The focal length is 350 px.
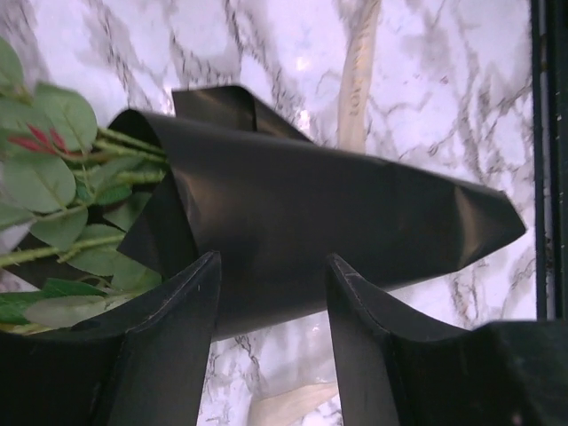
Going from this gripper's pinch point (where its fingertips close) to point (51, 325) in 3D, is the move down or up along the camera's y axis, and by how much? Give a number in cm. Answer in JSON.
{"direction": "down", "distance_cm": 4.1}

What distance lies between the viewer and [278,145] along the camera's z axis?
0.220 m

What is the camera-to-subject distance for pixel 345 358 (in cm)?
9.9

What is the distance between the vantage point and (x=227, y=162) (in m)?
0.196

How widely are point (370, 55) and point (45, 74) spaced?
0.256 m

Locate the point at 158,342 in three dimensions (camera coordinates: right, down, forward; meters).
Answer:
(-0.029, 0.028, 0.078)

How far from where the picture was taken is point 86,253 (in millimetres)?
234

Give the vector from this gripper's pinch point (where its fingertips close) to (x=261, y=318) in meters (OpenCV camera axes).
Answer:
(-0.009, 0.043, 0.064)

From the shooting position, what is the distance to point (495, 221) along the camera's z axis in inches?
11.12

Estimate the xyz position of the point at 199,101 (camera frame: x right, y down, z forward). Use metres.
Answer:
(-0.067, -0.089, 0.265)

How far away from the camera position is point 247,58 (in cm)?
27.8

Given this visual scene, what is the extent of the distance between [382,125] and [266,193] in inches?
6.35

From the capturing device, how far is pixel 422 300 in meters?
0.319

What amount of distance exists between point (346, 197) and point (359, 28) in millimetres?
174

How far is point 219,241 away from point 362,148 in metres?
0.171

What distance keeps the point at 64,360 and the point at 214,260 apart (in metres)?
0.091

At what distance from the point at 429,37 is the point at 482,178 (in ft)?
0.473

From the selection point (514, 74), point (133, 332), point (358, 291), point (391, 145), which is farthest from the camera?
point (514, 74)

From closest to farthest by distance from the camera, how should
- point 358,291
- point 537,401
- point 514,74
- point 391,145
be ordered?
point 537,401, point 358,291, point 391,145, point 514,74

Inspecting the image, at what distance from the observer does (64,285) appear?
0.651 ft

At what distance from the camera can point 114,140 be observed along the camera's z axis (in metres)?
0.229

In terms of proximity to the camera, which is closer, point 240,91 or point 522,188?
point 240,91

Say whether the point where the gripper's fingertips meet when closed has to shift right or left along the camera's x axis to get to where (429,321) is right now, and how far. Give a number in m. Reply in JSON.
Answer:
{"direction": "right", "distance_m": 0.039}

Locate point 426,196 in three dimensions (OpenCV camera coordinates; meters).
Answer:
(0.104, -0.015, 0.257)

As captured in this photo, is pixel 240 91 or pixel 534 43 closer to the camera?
pixel 240 91

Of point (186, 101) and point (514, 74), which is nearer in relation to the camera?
point (186, 101)

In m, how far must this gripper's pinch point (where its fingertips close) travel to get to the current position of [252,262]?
0.049
